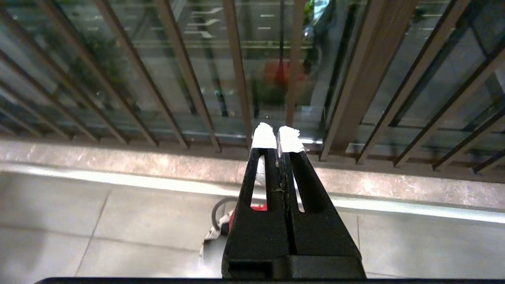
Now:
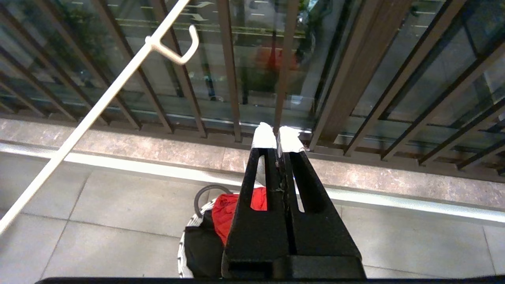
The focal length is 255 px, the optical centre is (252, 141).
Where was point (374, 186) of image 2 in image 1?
[389, 193]
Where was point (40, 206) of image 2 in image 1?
[65, 223]
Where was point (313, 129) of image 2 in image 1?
[324, 139]
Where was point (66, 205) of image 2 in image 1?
[90, 222]
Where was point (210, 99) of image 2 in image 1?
[223, 114]
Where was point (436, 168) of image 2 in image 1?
[452, 172]
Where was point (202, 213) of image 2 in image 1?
[219, 226]
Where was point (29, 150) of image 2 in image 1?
[55, 171]
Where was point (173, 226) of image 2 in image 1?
[191, 240]
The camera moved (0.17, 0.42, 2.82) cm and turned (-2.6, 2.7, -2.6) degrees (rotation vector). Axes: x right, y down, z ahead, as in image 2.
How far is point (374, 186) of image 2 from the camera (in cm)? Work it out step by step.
In image 1: (389, 193)
Lens distortion: small
With the camera's turn undone = (389, 193) rotated by (2.6, -2.7, 2.6) degrees = (371, 186)
Disparity in x = 371 - 374 = -3 px, too small to triangulate
Depth ~ 90.5 cm
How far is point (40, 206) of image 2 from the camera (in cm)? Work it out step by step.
In image 1: (65, 223)
Lens distortion: small
With the camera's turn undone = (65, 223) rotated by (2.6, -2.7, 2.6) degrees = (45, 204)
Disparity in x = 45 - 40 = 5 px, too small to triangulate
Depth ~ 118.0 cm
